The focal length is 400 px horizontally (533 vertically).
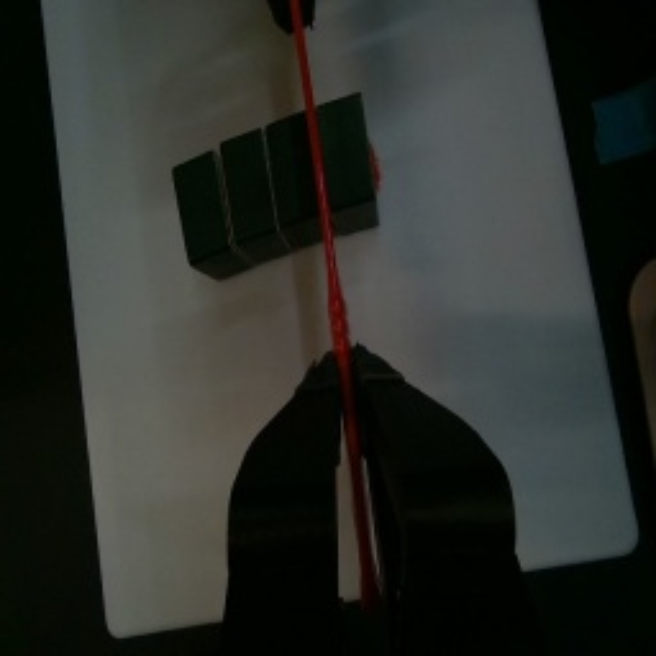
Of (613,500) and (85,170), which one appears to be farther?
(85,170)

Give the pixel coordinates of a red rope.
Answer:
(319, 180)

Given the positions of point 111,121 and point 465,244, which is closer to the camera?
point 465,244

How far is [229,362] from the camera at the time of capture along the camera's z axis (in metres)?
0.202

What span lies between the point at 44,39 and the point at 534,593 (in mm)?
332

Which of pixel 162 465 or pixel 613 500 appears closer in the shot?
pixel 613 500

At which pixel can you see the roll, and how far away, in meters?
(257, 196), 0.169 meters

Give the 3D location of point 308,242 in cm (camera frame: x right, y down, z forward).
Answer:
(-1.0, -3.0, 18.9)

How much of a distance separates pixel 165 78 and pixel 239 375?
0.126m

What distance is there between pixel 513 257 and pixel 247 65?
0.151 m

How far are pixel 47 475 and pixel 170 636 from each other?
9.3cm

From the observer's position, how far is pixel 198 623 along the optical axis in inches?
7.89

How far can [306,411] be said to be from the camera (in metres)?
0.097

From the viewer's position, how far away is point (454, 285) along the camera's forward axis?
0.614 feet

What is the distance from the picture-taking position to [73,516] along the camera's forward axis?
21.2 cm

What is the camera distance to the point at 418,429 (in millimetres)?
88

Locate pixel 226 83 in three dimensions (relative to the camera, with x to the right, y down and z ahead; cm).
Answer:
(-5.4, -9.5, 20.7)

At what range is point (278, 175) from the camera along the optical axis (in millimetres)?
168

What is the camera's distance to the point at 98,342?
0.699ft
